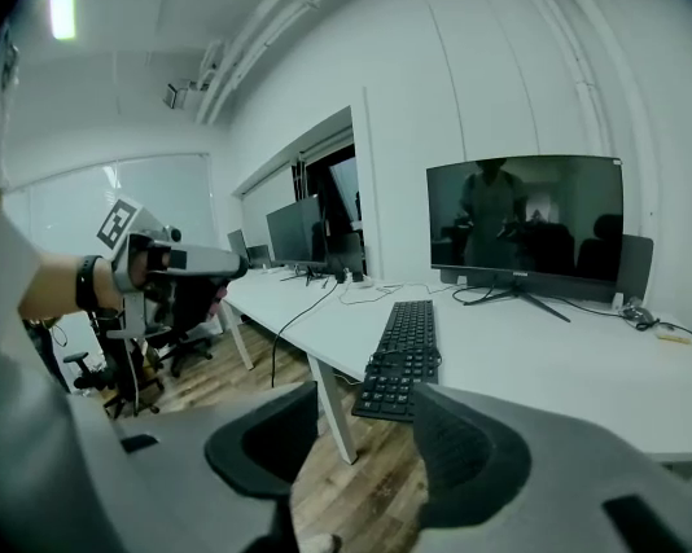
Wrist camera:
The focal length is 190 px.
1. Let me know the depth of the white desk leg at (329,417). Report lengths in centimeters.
The distance between the lens and the white desk leg at (329,417) is 63.5 cm.
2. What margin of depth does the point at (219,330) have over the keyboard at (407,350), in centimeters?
In this image, the point at (219,330) is behind the keyboard at (407,350) by roughly 198.0 cm.
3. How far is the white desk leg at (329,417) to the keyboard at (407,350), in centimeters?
The white desk leg at (329,417) and the keyboard at (407,350) are 49.9 cm apart.
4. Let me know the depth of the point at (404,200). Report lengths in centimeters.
The depth of the point at (404,200) is 92.2 cm.
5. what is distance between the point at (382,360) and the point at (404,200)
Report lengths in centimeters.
Going straight from the point at (382,360) to the point at (404,200) covers 81.7 cm.
